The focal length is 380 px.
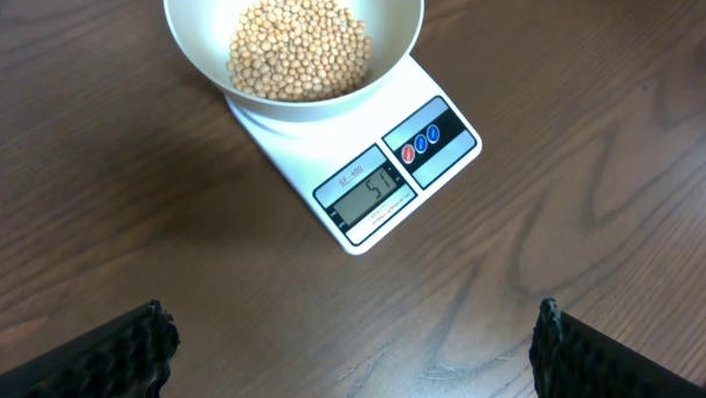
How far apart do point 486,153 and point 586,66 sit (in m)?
0.150

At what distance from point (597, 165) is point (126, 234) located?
15.94 inches

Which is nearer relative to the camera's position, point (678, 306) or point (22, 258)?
point (22, 258)

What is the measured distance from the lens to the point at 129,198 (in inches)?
11.64

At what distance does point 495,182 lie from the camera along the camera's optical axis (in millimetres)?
330

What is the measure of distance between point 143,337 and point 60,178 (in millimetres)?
280

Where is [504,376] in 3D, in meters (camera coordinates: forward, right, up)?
(0.289, 0.116, -0.136)

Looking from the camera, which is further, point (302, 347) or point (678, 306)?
point (678, 306)

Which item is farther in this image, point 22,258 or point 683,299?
point 683,299

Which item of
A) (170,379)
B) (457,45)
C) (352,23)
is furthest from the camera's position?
(457,45)

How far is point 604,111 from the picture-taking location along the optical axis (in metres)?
0.359

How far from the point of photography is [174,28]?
222 mm

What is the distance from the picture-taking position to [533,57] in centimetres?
36.8

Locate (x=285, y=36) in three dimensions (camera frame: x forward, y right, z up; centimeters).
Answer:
(29.9, -5.3, 12.8)

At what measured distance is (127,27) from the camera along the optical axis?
33.5 cm

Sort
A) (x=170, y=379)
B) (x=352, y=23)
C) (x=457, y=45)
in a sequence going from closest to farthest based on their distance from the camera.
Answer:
(x=170, y=379)
(x=352, y=23)
(x=457, y=45)

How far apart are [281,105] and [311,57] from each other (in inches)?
3.61

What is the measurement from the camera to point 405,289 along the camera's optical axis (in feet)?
0.980

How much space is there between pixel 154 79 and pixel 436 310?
30.4 centimetres

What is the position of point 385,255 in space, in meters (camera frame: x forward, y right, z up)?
(0.304, 0.026, -0.045)

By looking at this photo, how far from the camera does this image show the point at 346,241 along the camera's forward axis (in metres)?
0.290

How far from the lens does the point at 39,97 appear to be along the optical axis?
0.310m

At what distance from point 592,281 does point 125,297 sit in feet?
1.210
